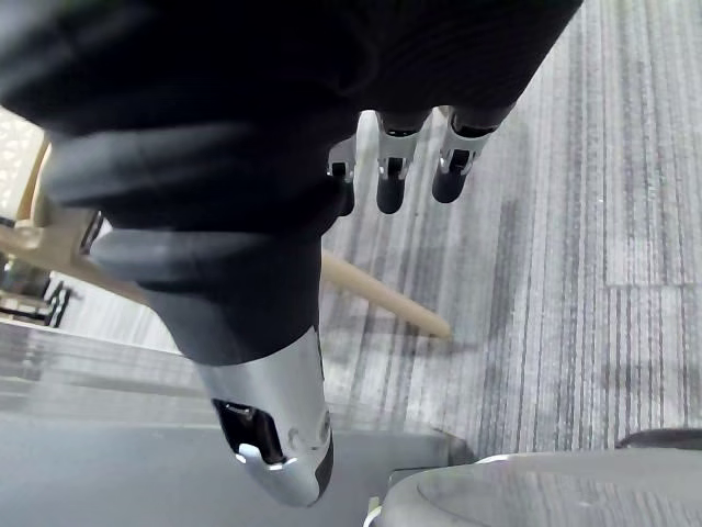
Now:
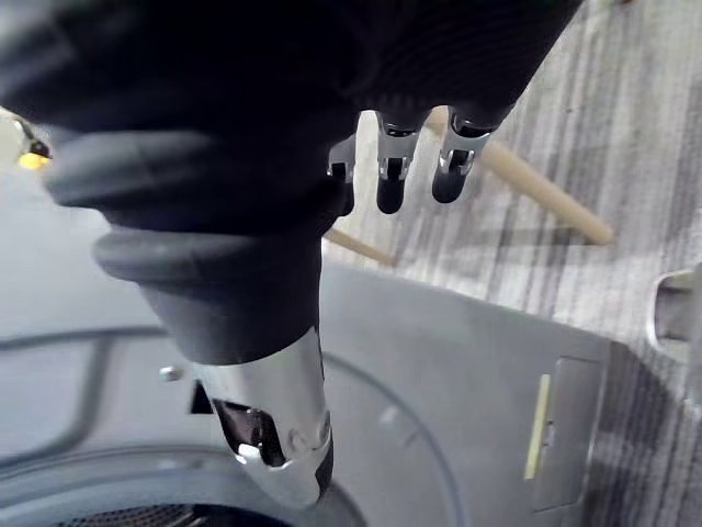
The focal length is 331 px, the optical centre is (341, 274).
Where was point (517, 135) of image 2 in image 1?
[378, 233]
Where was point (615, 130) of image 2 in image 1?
[449, 235]
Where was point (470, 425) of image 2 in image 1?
out of view
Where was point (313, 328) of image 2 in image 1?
on the gripper
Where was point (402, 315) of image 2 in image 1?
[182, 463]
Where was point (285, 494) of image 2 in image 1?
on the gripper
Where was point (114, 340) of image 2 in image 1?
out of view
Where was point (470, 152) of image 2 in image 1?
on the gripper
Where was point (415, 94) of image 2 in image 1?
on the gripper
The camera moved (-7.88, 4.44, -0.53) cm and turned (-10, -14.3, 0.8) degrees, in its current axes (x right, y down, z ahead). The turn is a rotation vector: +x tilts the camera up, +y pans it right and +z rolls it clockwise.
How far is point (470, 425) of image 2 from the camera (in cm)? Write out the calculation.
In image 1: out of view, so can't triangulate
Depth by eye ≈ 26.1 cm
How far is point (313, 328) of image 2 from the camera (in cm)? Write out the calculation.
In image 1: it moves with the camera, so can't triangulate
Depth by eye ≈ 6.9 cm
